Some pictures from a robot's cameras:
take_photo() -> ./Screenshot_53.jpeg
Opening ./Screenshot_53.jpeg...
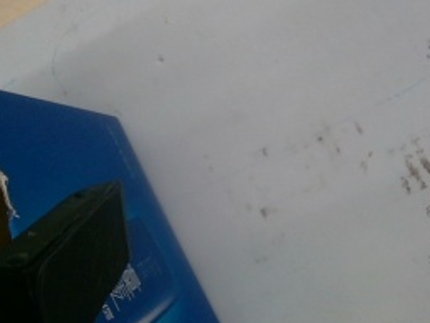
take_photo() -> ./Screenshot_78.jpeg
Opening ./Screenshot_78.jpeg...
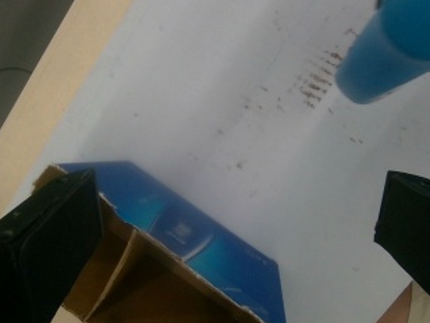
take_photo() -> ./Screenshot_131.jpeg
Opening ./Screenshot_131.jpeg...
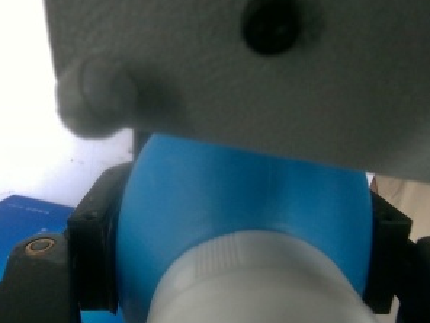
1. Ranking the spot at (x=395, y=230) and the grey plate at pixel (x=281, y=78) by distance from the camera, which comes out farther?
The spot at (x=395, y=230).
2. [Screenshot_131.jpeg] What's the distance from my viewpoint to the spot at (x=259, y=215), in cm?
Around 6.9 cm.
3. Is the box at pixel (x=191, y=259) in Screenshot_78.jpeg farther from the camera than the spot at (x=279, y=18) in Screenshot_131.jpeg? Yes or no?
Yes.
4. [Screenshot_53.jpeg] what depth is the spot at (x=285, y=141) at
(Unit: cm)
Around 29.6 cm.
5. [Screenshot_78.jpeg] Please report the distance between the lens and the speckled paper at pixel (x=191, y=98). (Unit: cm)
Around 40.3 cm.
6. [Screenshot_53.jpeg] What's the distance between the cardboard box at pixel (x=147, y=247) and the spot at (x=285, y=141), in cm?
Around 13.6 cm.
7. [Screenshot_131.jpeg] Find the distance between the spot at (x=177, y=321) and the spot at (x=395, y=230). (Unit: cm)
Around 5.9 cm.
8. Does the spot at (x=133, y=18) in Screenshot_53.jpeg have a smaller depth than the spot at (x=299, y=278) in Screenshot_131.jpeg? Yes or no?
No.
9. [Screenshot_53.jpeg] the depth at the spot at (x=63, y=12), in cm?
Around 33.5 cm.
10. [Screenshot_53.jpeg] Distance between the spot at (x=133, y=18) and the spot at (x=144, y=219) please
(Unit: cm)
Around 17.3 cm.
